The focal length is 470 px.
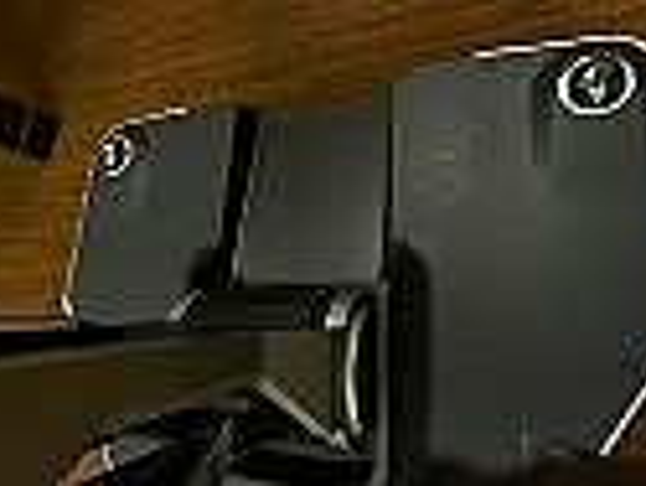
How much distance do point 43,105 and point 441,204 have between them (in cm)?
94.9

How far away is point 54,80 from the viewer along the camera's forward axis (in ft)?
3.275

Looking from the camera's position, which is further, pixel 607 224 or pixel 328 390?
pixel 607 224

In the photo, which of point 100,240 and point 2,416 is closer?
point 2,416

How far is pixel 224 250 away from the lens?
1.691 feet

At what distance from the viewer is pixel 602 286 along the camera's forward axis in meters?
0.376

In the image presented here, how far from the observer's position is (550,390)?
14.57 inches

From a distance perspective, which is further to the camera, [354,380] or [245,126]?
[245,126]

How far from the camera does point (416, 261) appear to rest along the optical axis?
42.1cm

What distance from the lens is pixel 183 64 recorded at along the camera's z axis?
803 mm

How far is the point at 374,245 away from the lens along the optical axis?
472mm

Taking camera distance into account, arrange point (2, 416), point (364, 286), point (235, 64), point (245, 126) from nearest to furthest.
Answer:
point (2, 416) → point (364, 286) → point (245, 126) → point (235, 64)

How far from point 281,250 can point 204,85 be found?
1.207 feet

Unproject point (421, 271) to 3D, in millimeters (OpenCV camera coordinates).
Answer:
(87, 25, 417)

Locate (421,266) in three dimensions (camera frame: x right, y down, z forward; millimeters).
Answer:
(87, 21, 418)

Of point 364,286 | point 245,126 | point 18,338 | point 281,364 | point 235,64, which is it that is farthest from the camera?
point 235,64

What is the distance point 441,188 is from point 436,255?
0.210 feet

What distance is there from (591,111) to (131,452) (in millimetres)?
569

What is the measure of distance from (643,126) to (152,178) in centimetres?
50.9

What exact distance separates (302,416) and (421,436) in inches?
5.20

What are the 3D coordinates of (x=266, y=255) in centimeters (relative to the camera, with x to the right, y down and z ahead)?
(-6.4, 1.4, 52.1)

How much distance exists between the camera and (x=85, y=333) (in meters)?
0.220

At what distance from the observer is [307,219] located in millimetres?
515
